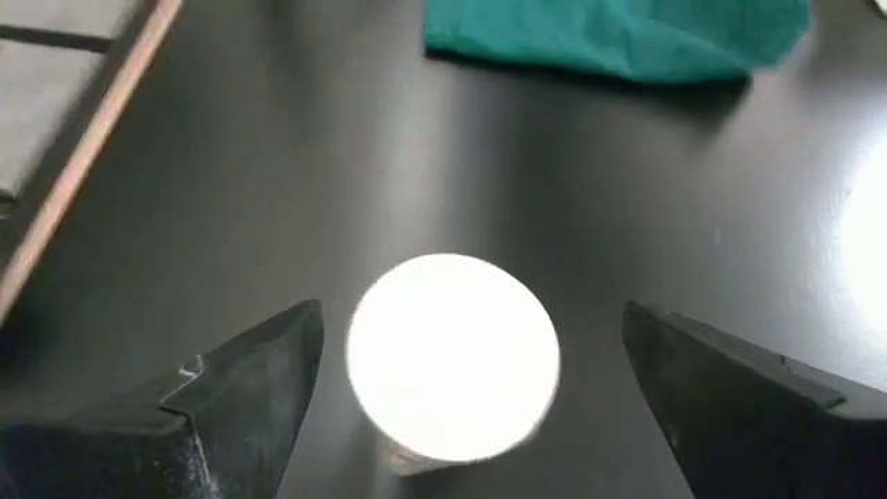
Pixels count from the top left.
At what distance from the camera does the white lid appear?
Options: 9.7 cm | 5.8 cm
9.7 cm
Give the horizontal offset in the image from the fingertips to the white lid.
0.8 cm to the left
